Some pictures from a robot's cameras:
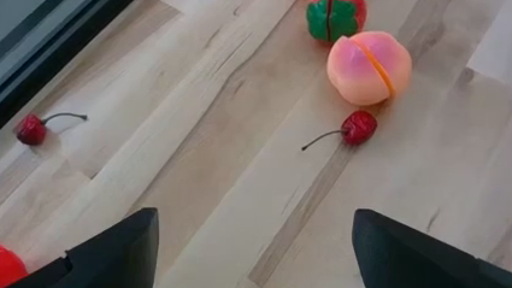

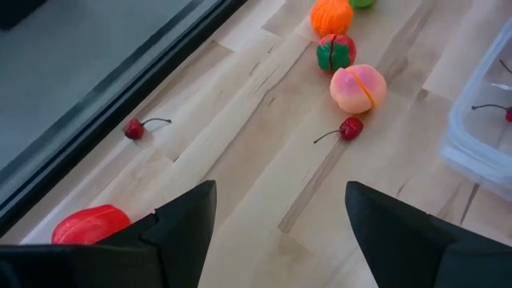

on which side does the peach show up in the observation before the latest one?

Right.

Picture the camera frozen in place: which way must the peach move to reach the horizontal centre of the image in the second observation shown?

Left.

